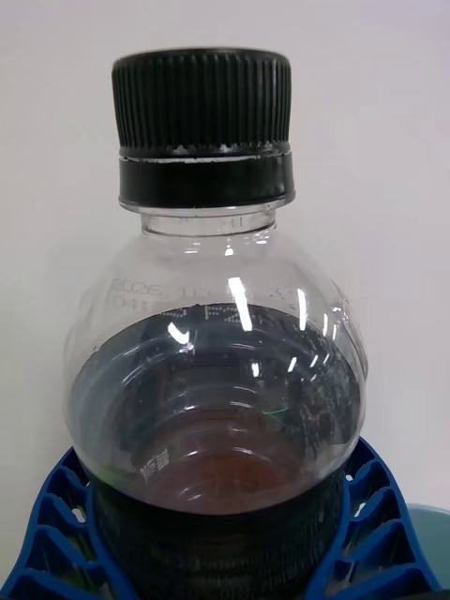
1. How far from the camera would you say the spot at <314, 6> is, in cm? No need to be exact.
21
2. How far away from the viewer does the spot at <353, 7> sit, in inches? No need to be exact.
8
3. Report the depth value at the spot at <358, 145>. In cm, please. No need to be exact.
23
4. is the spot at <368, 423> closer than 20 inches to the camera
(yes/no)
Yes.
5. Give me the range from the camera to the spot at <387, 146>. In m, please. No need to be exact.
0.24
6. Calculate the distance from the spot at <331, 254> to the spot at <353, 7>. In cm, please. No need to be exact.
14
